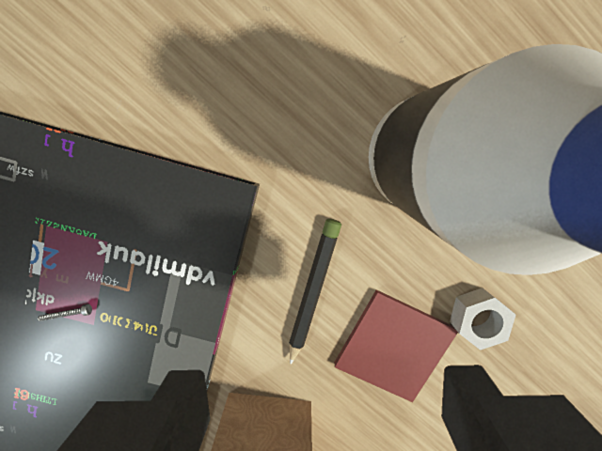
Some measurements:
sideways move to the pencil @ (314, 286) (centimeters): 0.3 left
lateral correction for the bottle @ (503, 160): right
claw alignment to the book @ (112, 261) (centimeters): 10.6 left, 2.3 up
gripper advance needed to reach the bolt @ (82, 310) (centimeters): 5.8
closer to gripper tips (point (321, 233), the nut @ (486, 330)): point (321, 233)
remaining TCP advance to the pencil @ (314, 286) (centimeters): 6.9
